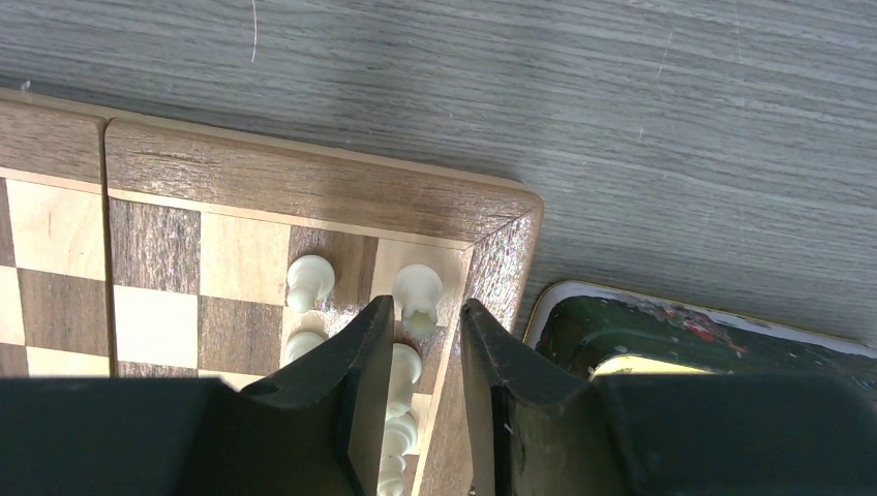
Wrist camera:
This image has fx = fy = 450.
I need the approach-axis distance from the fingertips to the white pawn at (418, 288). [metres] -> 0.007 m forward.
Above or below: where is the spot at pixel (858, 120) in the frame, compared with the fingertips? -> The spot at pixel (858, 120) appears above the fingertips in the frame.
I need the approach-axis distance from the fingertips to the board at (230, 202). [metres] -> 0.025 m forward.
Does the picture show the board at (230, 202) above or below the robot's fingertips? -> The board at (230, 202) appears above the robot's fingertips in the picture.
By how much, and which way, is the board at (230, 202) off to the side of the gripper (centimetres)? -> Close to 6.3 cm to the left.
